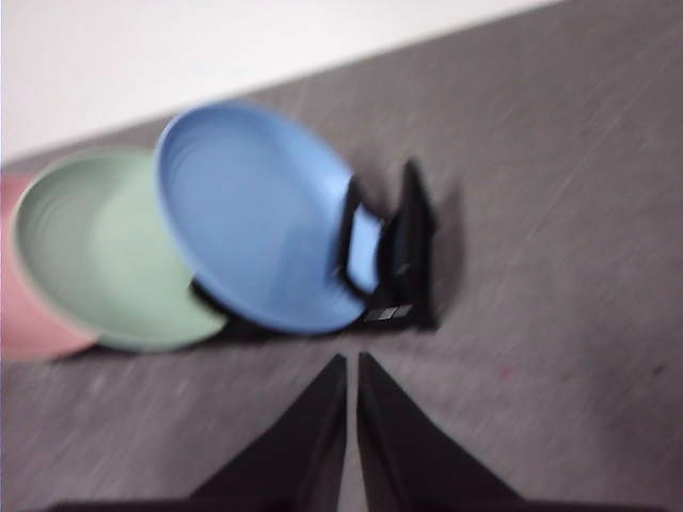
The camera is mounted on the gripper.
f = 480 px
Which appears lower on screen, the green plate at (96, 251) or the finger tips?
the finger tips
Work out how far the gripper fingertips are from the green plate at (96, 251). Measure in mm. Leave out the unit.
360
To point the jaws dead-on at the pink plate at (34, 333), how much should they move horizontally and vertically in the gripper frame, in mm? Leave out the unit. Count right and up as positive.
-286, -153
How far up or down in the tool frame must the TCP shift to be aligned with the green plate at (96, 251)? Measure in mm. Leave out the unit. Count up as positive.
-74
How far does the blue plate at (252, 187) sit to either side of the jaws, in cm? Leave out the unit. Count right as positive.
-8.0
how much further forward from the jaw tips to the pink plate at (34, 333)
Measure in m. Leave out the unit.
0.279
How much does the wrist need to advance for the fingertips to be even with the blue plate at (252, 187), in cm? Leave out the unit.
28.0
